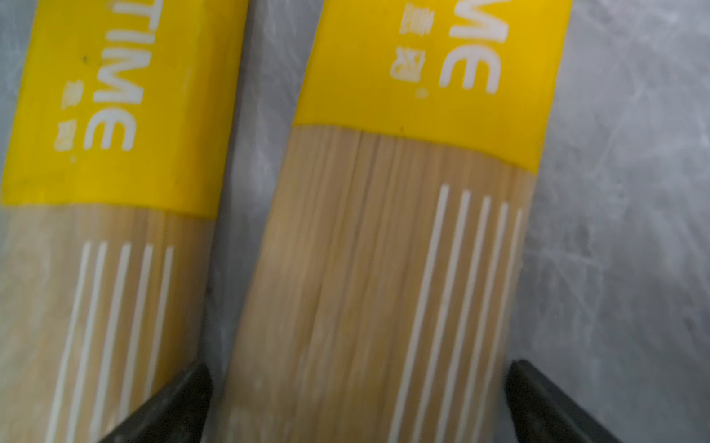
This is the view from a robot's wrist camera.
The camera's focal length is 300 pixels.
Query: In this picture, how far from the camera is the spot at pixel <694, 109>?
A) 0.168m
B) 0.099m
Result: B) 0.099m
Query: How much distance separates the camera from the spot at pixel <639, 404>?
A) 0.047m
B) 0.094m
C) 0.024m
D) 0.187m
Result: B) 0.094m
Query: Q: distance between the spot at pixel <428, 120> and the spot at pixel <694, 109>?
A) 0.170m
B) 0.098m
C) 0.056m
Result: B) 0.098m
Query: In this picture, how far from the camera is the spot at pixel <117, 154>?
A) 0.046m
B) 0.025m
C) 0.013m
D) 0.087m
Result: D) 0.087m
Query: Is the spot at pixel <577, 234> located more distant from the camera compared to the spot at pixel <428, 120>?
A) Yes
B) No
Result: A) Yes
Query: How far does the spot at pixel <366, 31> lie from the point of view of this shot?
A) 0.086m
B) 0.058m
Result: A) 0.086m
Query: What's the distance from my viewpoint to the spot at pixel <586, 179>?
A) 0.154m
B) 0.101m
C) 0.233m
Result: B) 0.101m
